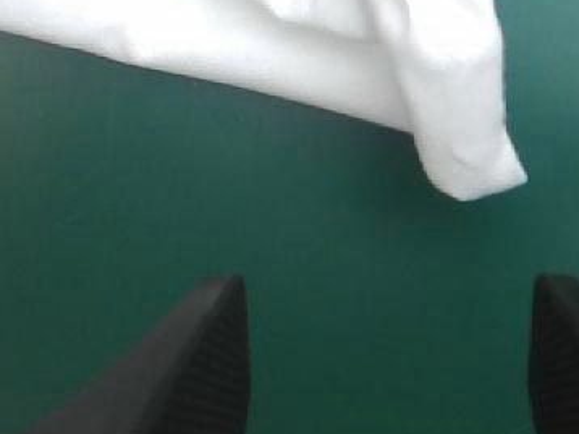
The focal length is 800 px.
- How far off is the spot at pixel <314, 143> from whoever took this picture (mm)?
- 202 millimeters
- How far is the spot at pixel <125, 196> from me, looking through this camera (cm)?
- 22 centimeters
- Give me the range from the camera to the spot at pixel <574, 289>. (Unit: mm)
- 110 millimeters
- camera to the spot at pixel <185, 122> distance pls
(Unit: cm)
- 21 centimeters
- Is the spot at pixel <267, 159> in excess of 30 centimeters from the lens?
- no
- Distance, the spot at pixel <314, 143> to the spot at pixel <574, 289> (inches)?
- 4 inches
